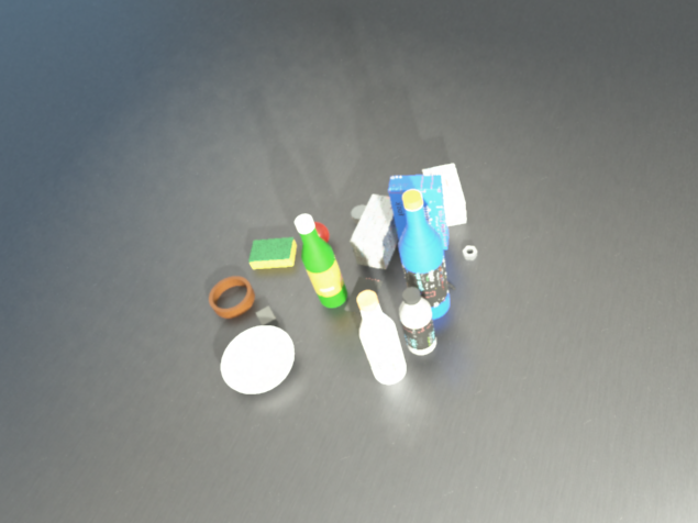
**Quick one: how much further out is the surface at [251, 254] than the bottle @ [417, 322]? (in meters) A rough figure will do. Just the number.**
0.3

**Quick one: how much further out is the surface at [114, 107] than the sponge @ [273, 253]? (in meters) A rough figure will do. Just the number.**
0.6

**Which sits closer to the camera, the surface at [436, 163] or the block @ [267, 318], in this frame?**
block @ [267, 318]

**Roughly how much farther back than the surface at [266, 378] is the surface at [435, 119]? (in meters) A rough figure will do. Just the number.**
0.4

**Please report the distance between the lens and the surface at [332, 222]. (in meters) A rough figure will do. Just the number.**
1.3

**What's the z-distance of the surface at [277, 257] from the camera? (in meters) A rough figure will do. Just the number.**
1.2

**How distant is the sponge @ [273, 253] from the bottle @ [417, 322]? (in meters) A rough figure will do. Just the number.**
0.4

